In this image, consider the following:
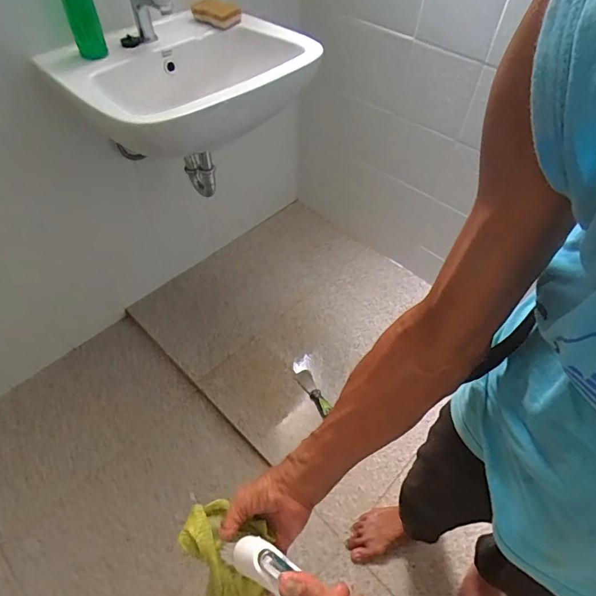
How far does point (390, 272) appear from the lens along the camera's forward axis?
5.318ft

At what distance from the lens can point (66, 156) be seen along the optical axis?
1.011m

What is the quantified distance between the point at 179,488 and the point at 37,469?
0.391 metres

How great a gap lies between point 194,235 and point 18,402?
76.8 centimetres

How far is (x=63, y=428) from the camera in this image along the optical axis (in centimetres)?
117.4

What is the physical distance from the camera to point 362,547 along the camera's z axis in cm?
100.2

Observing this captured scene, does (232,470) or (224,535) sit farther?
(232,470)

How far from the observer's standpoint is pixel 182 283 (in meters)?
1.508

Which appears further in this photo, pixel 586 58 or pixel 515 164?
pixel 515 164

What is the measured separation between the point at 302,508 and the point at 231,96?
26.73 inches

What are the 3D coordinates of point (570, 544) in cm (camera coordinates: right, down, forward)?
(23.7, 21.6, 36.2)

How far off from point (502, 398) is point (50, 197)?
3.907 feet

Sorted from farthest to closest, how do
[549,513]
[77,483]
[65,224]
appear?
[65,224]
[77,483]
[549,513]

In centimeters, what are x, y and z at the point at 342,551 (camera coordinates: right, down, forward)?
(10.7, 61.7, 101.3)

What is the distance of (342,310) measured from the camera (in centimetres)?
148.1

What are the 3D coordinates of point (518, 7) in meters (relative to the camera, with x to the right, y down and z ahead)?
(0.484, -0.640, 0.914)

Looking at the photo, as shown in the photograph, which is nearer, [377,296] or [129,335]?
[129,335]

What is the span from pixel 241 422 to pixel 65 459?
48.2 centimetres

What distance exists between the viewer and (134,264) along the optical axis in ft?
5.127

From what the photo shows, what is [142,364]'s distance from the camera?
1.327 metres

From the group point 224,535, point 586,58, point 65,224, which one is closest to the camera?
point 586,58

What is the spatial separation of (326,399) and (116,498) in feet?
2.010

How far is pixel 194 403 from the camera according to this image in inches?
50.52
